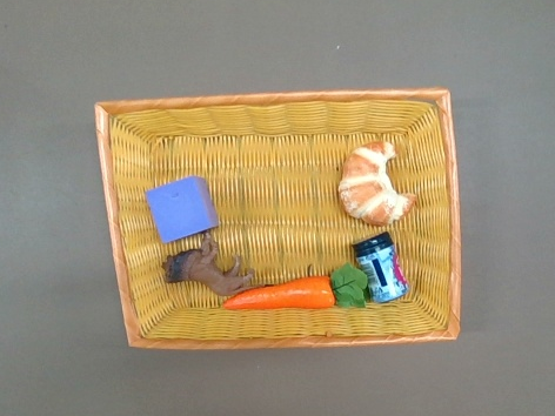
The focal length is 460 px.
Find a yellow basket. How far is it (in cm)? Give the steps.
Position in the image: (268, 152)
Edge pixels: (109, 227), (458, 213)
Span in the image = √((458 − 109)² + (227 − 213)²) = 349 px
True span ≈ 39.0 cm
Distance = focal length × true span ÷ span in the image = 460 × 39.0 ÷ 349 = 51.4 cm
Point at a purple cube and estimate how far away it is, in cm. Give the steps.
Position in the image: (182, 208)
Edge pixels: (153, 218), (211, 198)
Span in the image = √((211 − 153)² + (218 − 198)²) = 61 px
True span ≈ 6.8 cm
Distance = focal length × true span ÷ span in the image = 460 × 6.8 ÷ 61 = 51.3 cm
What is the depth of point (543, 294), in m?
0.58
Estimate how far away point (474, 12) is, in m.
0.54
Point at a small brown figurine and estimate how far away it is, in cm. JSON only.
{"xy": [195, 263], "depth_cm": 54.7}
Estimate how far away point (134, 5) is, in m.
0.54
